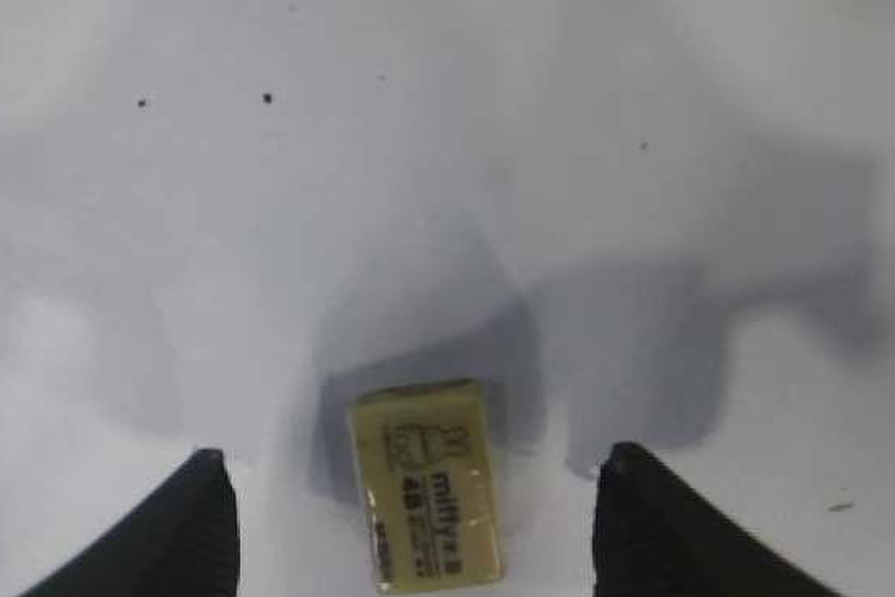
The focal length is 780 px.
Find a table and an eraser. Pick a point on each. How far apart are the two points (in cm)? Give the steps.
Table: pixel (415, 143), depth ≈ 12.7 cm
Eraser: pixel (429, 484), depth ≈ 12.4 cm
Offset across the image ≈ 5.4 cm
Depth offset = 12.7 - 12.4 = 0.3 cm
Straight-line distance = sqrt(offset across the image^2 + depth offset^2) = sqrt(5.4^2 + 0.3^2) = 5.4 cm
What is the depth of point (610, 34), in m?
0.122
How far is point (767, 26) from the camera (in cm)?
12.1
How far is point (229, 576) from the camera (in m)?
0.114
